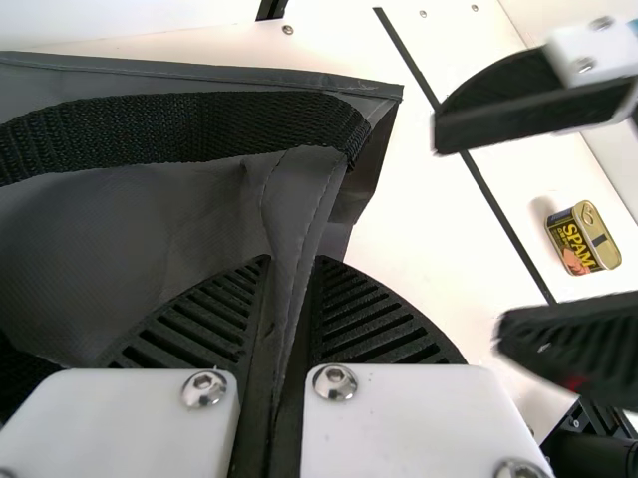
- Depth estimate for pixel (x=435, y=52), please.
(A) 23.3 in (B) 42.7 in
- A
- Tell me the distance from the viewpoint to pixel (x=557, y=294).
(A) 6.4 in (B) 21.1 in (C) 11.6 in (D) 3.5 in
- B
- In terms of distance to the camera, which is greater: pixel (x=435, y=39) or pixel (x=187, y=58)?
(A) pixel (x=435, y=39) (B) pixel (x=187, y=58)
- A
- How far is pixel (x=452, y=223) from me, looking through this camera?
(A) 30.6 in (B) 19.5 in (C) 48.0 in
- B
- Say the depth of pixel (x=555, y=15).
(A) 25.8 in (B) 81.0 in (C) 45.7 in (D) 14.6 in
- A
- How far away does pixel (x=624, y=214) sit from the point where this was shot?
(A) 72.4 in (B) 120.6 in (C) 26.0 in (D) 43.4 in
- C
